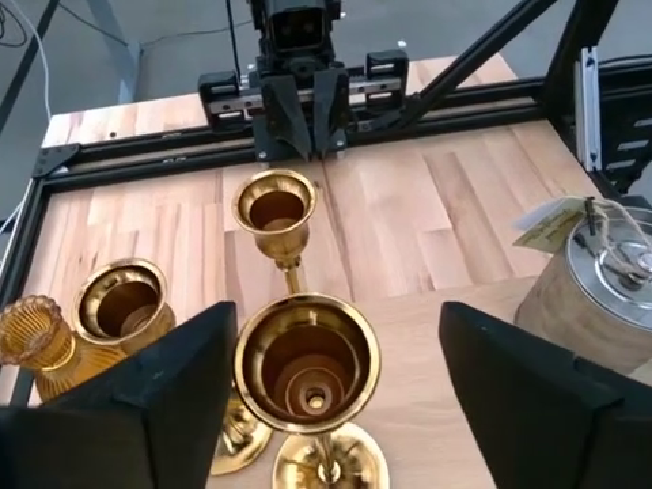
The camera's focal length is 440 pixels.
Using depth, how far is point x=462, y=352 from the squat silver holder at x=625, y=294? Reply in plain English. Around 17.4 centimeters.
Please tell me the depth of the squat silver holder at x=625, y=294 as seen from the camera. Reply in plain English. The depth is 22.4 centimeters.
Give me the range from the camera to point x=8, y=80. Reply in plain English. Depth: 233.5 centimeters.
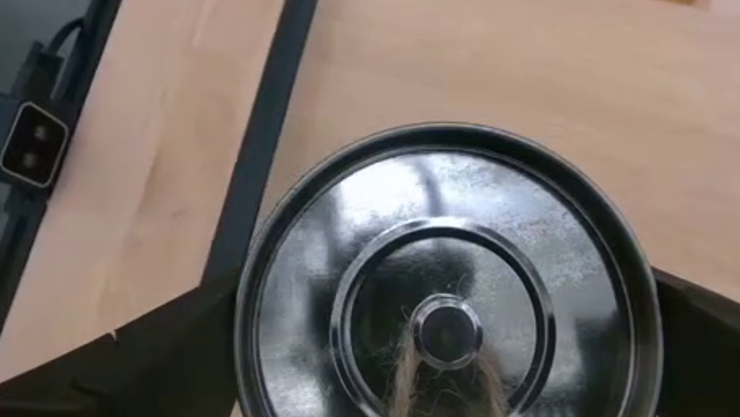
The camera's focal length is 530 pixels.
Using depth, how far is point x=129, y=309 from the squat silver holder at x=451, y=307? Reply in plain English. Around 29.4 centimeters.
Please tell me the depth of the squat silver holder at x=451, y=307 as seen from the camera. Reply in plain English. The depth is 9.1 centimeters.
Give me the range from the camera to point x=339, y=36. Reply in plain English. Depth: 21.3 centimeters.
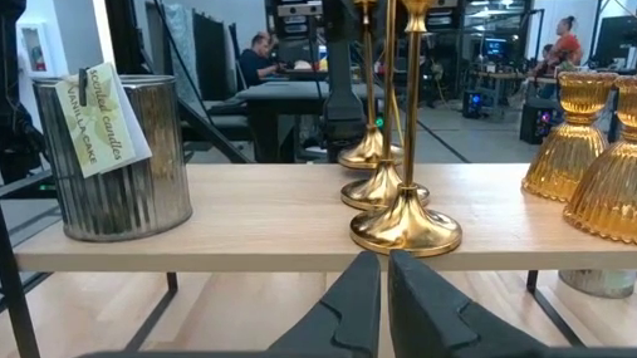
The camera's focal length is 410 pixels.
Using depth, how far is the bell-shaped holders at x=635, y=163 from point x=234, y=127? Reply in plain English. Around 108.6 centimeters.
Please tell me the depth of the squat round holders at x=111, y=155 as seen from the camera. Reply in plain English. The depth is 23.1 centimeters.
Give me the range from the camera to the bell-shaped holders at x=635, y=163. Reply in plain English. Depth: 22.8 centimeters.
